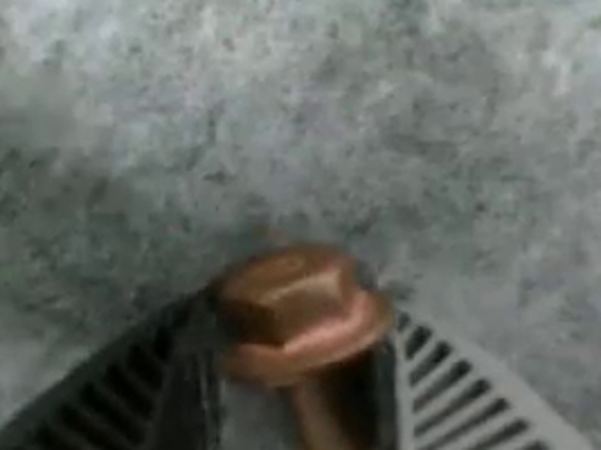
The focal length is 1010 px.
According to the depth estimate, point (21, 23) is 10.2 centimetres from the camera.
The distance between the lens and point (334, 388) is 10.9 centimetres.
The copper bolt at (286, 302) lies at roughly 10.3 centimetres from the camera.
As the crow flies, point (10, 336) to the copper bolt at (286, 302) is 3.0 centimetres.
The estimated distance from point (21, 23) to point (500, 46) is 5.1 centimetres.
